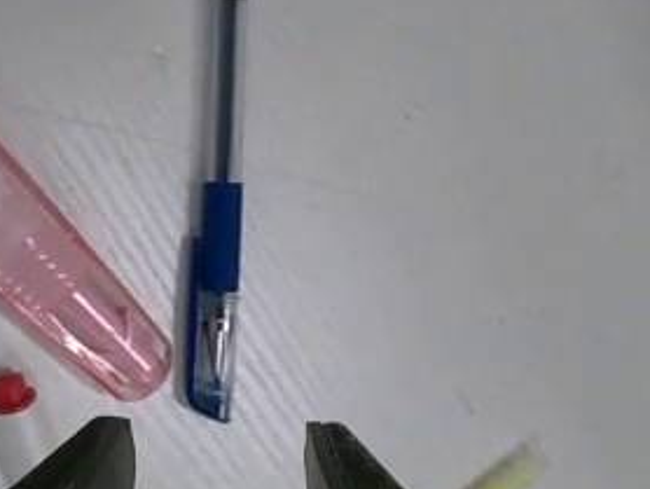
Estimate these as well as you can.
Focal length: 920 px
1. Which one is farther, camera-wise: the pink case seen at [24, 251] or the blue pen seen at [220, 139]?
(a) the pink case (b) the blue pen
b
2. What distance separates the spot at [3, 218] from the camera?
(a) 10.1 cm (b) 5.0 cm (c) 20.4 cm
c
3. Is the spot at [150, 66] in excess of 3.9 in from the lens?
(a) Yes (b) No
a
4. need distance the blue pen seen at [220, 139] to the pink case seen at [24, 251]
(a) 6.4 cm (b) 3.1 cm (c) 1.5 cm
a
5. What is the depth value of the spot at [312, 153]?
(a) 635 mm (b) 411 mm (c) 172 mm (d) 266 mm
d
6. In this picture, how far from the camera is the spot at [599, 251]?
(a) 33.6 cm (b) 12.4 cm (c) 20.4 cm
a
